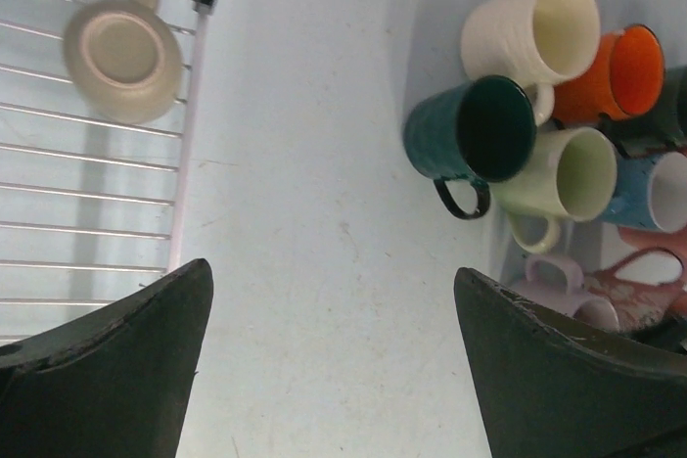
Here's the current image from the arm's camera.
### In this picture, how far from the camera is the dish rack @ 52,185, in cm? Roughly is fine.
Around 30 cm.

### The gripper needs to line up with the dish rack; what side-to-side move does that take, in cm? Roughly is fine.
20 cm left.

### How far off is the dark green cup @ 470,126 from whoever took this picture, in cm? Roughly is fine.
Around 41 cm.

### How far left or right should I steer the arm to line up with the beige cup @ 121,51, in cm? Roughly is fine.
11 cm left.

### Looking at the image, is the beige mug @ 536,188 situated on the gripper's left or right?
Right.

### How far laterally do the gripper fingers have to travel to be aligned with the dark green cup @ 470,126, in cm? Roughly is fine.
13 cm right.

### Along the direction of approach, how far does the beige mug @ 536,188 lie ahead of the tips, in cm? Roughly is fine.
Around 20 cm.

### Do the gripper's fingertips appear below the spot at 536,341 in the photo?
No.

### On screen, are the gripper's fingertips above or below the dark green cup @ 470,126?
Below.

